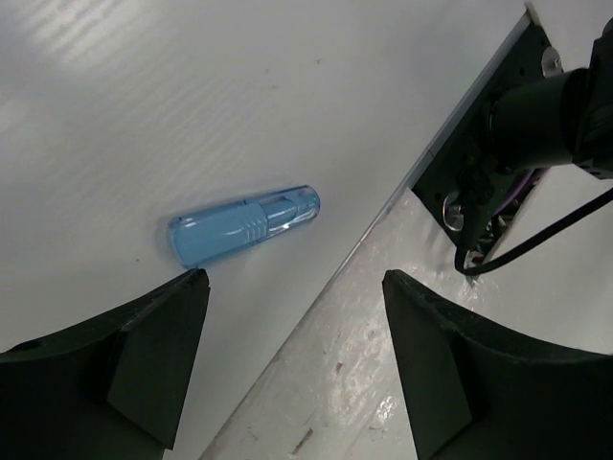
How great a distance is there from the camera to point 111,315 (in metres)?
0.095

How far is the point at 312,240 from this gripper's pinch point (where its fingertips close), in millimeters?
79

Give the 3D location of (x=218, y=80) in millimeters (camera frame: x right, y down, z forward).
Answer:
(-47, -82, 196)

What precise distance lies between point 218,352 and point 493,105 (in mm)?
260

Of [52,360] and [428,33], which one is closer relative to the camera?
[52,360]

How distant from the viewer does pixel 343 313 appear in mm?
239

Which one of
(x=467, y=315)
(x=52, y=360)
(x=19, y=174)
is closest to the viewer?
(x=52, y=360)

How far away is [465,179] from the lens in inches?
11.00

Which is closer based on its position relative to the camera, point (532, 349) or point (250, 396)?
point (532, 349)

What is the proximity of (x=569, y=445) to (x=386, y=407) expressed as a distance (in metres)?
0.231

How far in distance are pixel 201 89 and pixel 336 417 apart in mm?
210

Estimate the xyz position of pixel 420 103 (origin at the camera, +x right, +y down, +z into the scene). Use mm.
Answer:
(79, -94, 265)

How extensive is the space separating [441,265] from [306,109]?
15.2 cm

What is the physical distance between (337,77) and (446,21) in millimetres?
112

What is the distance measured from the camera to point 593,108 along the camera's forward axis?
20.6 cm

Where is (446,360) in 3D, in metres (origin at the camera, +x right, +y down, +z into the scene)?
(0.030, 0.028, 0.082)

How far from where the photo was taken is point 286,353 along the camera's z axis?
0.221 m

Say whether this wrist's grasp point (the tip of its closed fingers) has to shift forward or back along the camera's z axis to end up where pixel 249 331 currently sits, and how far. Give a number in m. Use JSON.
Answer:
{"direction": "forward", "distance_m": 0.061}

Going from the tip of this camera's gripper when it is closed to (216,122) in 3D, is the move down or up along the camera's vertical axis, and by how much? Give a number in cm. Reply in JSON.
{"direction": "up", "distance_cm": 7.6}

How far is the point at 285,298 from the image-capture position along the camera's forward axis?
22.0cm

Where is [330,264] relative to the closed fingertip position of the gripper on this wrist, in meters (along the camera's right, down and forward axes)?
(0.019, 0.002, 0.085)

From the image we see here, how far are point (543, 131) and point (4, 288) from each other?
311 mm

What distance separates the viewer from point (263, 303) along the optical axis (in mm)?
214

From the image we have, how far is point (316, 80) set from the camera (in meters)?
0.224

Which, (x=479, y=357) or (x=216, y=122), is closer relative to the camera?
(x=479, y=357)

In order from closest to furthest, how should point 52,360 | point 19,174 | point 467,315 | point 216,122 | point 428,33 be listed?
point 52,360 → point 467,315 → point 19,174 → point 216,122 → point 428,33

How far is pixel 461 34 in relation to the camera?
0.282 meters
